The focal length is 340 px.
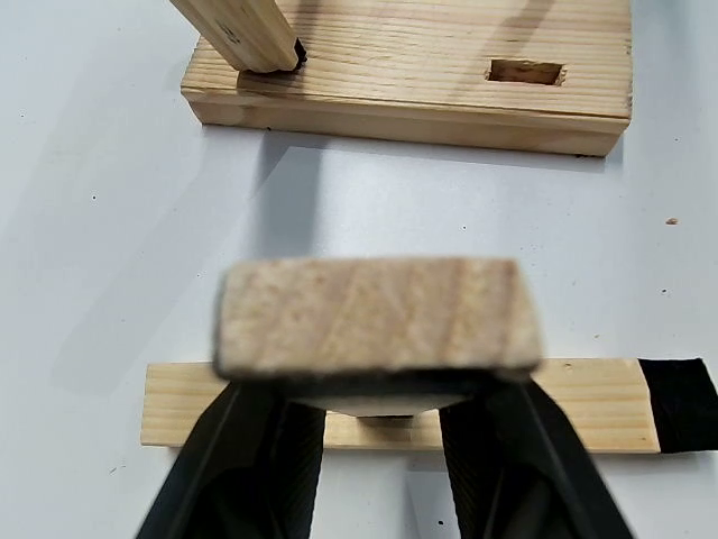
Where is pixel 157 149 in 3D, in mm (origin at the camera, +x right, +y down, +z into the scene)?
(-114, -76, 183)

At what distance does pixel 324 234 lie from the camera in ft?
0.541

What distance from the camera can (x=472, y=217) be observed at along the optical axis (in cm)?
16.2

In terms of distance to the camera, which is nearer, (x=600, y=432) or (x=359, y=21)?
(x=600, y=432)

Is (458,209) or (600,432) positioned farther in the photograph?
(458,209)

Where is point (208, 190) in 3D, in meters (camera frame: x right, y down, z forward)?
(-0.083, -0.052, 0.174)

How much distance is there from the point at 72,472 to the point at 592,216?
0.258m

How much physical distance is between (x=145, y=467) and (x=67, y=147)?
6.99 inches

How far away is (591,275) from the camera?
0.491 ft

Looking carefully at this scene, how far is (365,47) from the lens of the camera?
16.7 centimetres

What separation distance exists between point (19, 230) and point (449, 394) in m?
0.237

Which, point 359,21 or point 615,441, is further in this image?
point 359,21

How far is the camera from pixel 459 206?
0.539 feet

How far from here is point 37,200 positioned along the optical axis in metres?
0.182

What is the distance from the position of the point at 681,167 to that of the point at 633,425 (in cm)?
12.3

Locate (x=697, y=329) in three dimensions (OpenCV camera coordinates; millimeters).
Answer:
(134, 16, 139)

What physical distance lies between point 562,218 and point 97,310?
0.735 ft

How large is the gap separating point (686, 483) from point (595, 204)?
0.383 feet

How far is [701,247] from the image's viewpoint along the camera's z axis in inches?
5.84

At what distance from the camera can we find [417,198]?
167 millimetres

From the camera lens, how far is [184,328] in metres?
0.157
